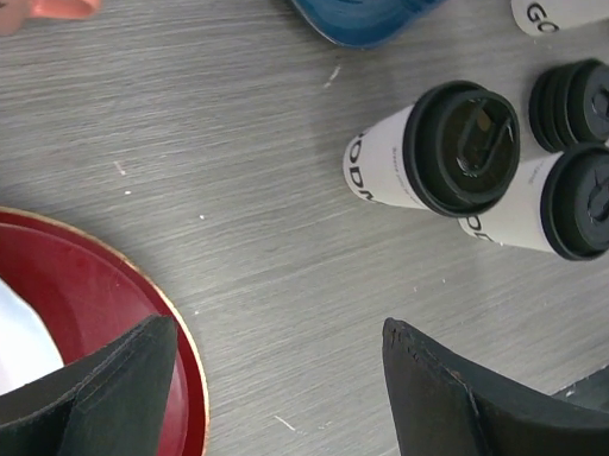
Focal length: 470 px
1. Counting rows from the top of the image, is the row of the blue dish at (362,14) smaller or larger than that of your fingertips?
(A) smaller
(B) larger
A
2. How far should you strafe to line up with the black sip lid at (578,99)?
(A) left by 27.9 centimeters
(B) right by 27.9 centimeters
B
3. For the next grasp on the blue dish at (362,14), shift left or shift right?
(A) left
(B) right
B
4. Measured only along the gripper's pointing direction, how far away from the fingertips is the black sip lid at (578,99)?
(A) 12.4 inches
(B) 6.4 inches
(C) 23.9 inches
A
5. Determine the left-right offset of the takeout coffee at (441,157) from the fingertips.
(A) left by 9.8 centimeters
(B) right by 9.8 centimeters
B
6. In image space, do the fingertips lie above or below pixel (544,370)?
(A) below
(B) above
B
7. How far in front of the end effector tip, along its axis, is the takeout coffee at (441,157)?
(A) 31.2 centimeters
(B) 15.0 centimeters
B
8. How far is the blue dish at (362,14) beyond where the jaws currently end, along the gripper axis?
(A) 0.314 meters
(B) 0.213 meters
A
